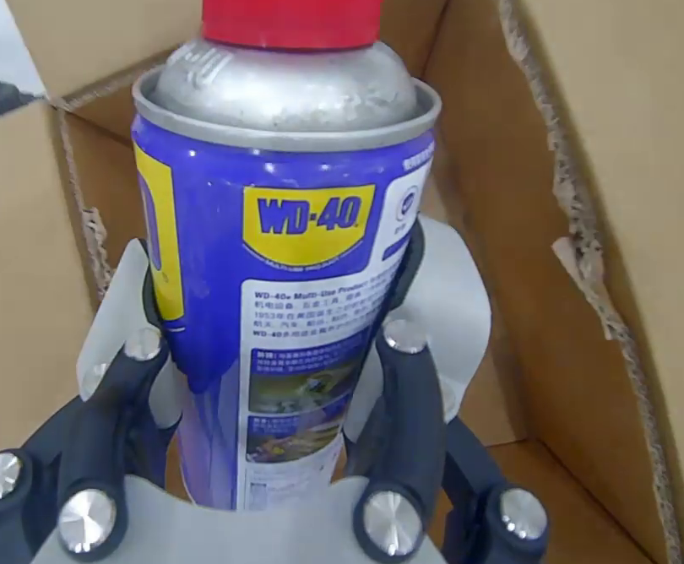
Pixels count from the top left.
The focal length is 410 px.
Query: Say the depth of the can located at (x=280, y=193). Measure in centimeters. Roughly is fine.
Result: 7 centimeters.
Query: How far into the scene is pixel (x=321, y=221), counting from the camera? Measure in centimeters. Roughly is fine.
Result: 7 centimeters.
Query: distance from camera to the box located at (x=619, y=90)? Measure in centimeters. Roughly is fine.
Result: 17 centimeters.
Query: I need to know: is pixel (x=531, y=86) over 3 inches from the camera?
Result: Yes.
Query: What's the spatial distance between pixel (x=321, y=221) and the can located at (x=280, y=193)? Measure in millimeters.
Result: 9 millimeters.
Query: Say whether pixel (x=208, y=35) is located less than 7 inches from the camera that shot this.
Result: Yes.
